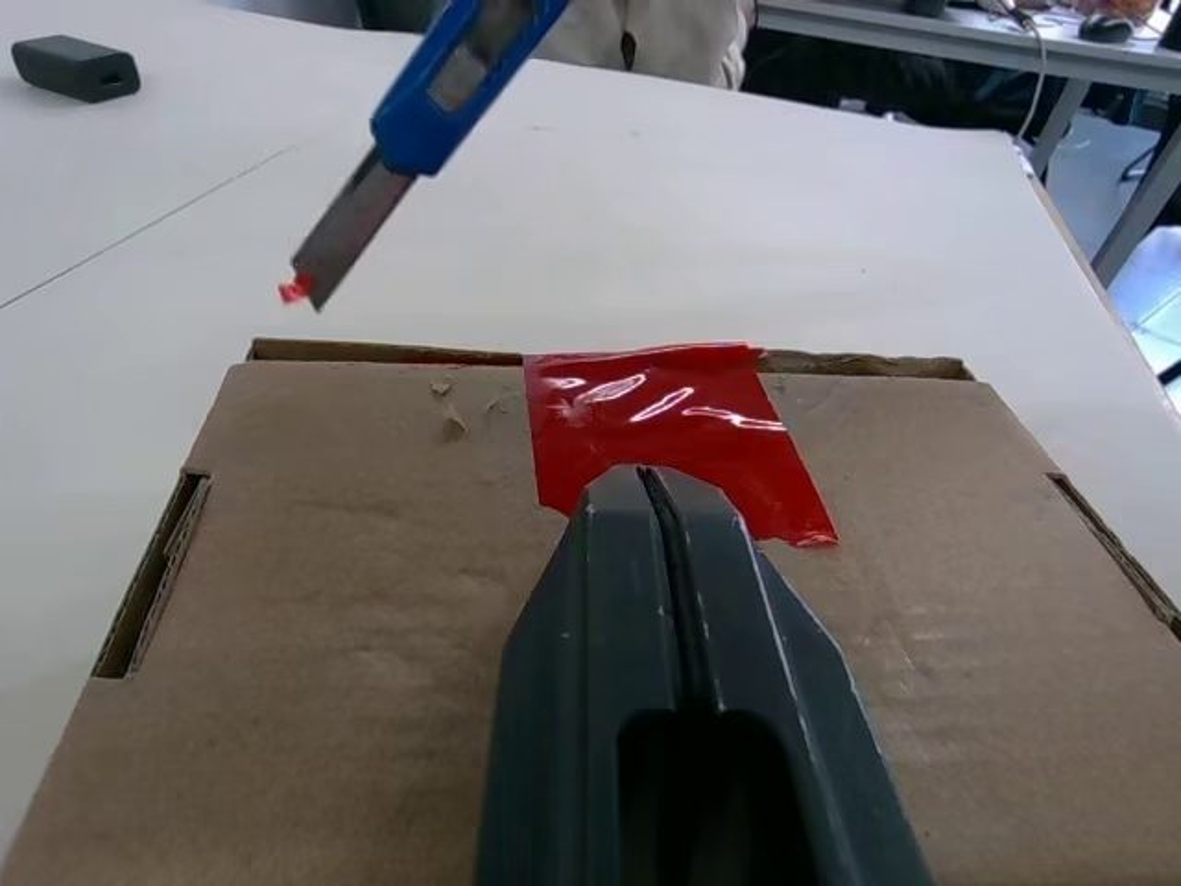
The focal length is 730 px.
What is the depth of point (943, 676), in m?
0.10
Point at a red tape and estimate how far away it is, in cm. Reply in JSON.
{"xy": [668, 431], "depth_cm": 12.9}
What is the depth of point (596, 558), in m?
0.07
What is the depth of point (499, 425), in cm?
12.6
